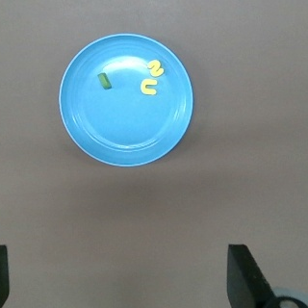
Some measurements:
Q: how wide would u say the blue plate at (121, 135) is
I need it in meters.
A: 0.197 m.
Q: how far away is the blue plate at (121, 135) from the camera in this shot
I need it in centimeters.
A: 57.3 cm.
